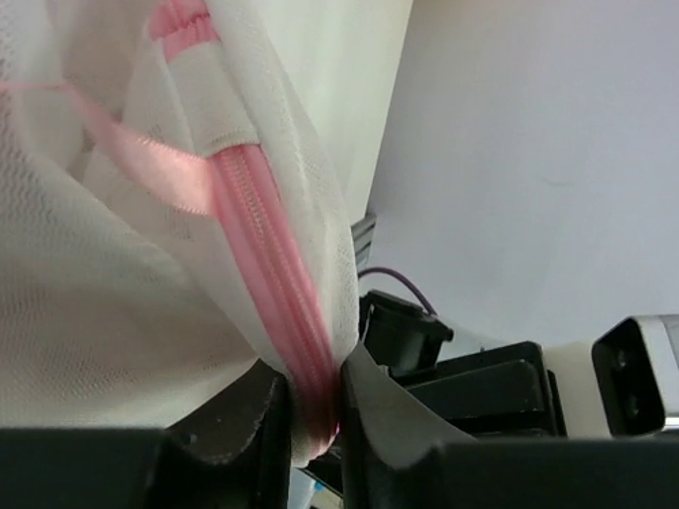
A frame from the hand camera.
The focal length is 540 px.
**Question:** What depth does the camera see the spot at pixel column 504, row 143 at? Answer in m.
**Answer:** 0.756 metres or so.

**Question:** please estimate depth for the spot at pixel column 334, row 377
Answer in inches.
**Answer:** Depth: 4.7 inches.

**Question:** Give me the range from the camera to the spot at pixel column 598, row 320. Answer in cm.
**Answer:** The camera is 77.2 centimetres from the spot at pixel column 598, row 320.

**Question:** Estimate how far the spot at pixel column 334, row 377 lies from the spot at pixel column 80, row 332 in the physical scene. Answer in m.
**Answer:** approx 0.099 metres

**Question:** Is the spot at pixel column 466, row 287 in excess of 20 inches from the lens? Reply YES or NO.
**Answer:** YES

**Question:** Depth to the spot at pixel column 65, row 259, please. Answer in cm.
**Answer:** Approximately 16.6 centimetres.

